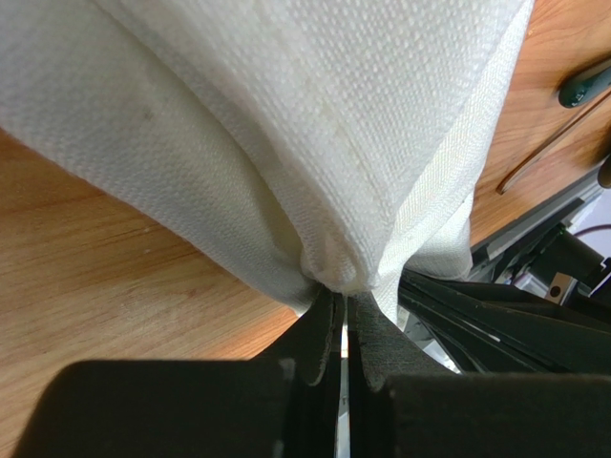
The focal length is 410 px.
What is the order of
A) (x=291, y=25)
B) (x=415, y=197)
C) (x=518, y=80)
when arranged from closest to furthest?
(x=291, y=25)
(x=415, y=197)
(x=518, y=80)

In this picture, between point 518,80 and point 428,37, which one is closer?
point 428,37

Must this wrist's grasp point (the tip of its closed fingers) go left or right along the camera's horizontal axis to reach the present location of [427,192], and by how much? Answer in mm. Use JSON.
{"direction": "right", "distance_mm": 22}

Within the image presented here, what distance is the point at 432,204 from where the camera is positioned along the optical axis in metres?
0.130

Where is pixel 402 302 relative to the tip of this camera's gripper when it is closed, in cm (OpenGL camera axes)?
(2.7, -1.2, -2.3)

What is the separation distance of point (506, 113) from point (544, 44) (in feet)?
0.093

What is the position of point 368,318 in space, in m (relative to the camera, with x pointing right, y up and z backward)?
(0.016, -0.022, -0.100)

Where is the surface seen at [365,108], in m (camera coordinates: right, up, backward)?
(0.012, 0.025, -0.083)

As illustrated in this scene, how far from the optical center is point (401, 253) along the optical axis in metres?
0.142

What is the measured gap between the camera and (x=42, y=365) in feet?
0.300

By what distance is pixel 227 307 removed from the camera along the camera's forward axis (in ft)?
0.405

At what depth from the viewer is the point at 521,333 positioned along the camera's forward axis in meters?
0.148

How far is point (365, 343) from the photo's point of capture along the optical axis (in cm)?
8.4

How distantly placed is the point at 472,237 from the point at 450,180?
151 mm

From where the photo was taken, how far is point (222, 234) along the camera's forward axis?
92 millimetres

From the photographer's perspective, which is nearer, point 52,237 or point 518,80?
point 52,237

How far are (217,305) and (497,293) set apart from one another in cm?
14.1

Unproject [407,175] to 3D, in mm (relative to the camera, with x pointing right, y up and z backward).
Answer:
(27, 14, -105)

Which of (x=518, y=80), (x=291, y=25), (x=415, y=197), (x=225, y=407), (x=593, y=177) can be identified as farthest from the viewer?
(x=593, y=177)

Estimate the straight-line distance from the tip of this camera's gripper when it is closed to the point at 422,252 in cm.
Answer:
4.2

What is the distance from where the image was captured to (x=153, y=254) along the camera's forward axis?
0.090m

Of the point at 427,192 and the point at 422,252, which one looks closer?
the point at 427,192

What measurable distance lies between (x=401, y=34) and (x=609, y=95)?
24.6 centimetres

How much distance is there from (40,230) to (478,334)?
0.475 feet

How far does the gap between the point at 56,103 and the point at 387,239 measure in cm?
8.0

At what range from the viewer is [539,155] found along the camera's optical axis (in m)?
0.229

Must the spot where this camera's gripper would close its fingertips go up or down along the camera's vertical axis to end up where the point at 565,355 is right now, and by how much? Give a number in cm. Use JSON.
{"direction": "down", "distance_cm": 2.6}
